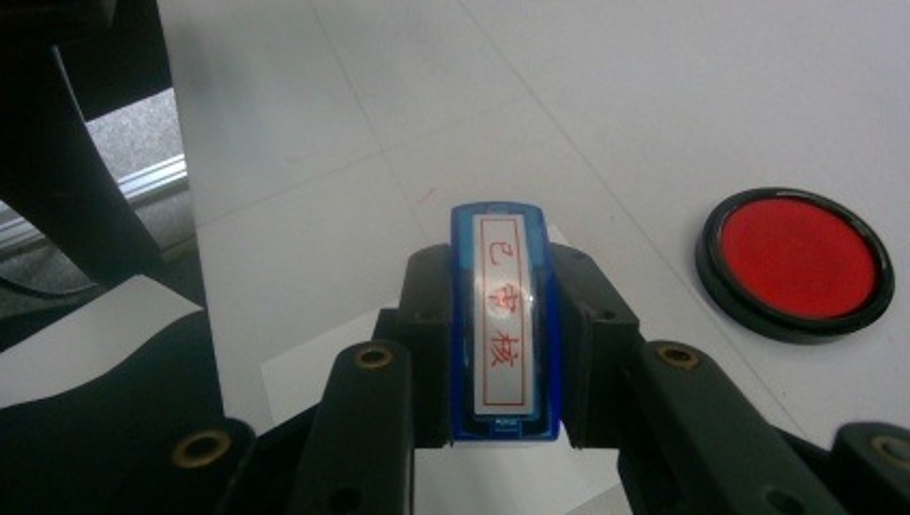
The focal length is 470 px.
The real width of the red disc is roughly 5.6 cm.
From where the picture was taken, the red disc is about 18.8 cm away.
